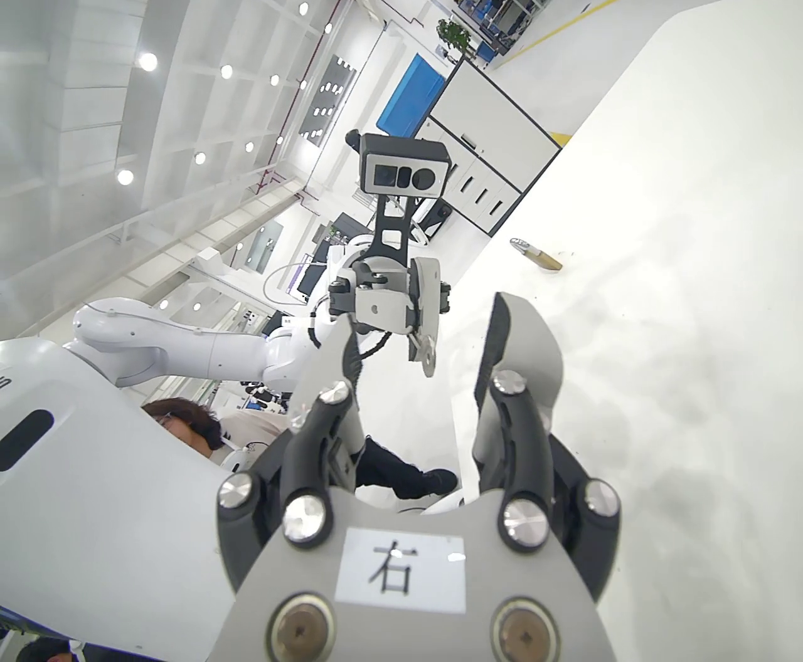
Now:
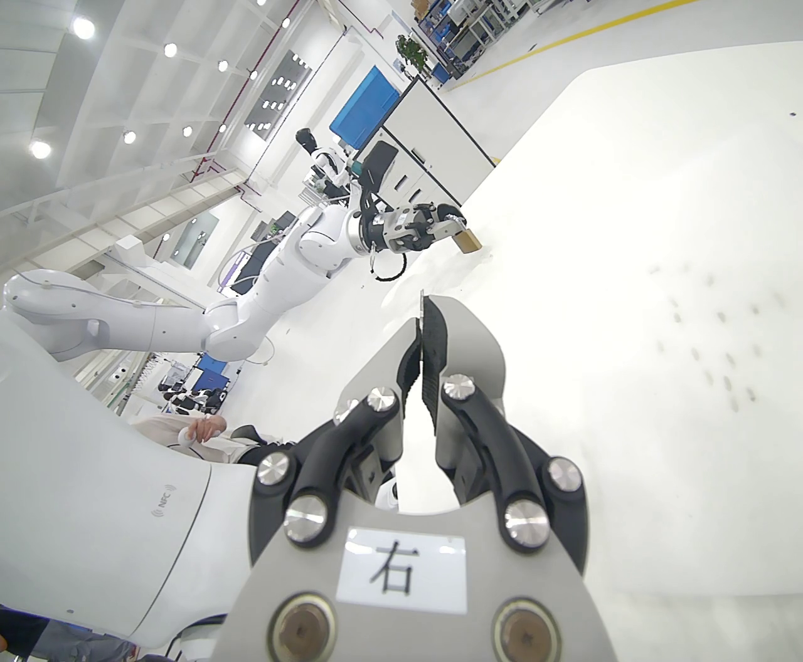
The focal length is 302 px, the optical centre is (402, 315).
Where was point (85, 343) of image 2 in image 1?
[153, 367]
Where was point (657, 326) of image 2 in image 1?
out of view
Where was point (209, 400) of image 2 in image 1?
[282, 395]
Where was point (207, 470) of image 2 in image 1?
hidden
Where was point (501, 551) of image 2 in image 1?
on the gripper
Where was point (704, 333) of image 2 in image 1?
out of view
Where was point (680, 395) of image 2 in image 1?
out of view
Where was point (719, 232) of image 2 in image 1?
out of view
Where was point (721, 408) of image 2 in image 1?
out of view
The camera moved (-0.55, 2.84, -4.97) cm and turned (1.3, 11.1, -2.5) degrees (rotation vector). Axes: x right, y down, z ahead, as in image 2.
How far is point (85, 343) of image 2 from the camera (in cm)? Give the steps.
Match in image 1: (153, 367)
Lens distortion: too large to triangulate
Depth by eye ≈ 45.0 cm
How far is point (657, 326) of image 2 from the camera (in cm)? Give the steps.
Match in image 1: out of view, so can't triangulate
Depth by eye ≈ 21.3 cm
